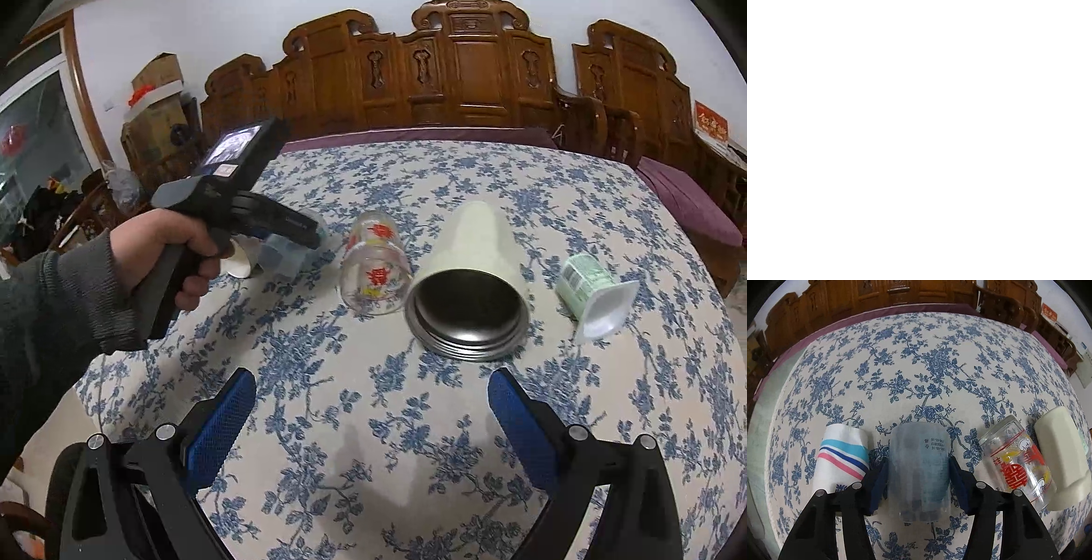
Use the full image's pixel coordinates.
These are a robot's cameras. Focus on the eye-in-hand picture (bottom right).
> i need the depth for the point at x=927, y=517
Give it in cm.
8.2 centimeters
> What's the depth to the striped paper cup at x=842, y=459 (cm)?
10.0 centimeters
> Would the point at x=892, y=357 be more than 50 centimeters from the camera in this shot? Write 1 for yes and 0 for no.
0
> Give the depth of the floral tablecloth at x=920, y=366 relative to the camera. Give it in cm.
20.7 centimeters
